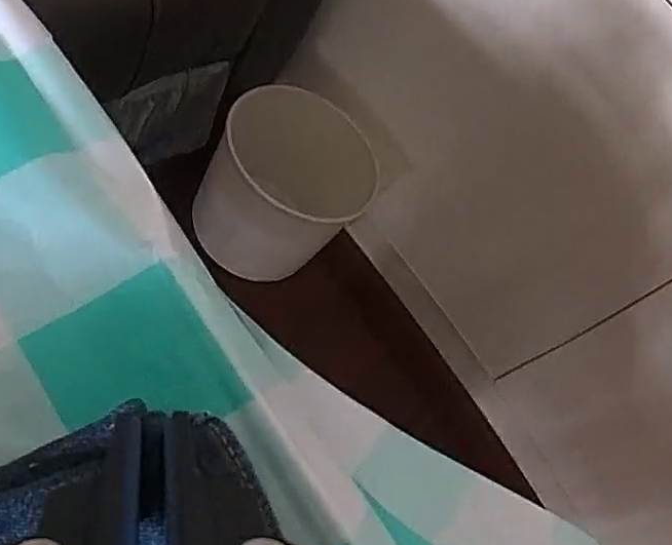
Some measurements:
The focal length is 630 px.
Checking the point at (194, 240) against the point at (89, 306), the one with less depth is the point at (89, 306).
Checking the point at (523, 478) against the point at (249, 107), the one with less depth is the point at (249, 107).
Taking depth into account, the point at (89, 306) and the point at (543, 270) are 76.7 cm apart.
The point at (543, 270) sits 86.2 cm from the camera.
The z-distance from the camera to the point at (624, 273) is 77.6 cm.
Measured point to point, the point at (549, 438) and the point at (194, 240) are 66.1 cm apart.
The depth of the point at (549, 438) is 98.6 cm.
